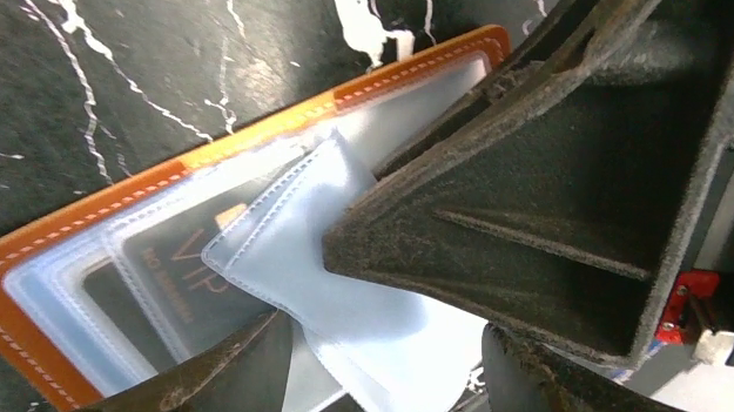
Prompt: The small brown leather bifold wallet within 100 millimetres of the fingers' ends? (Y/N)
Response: Y

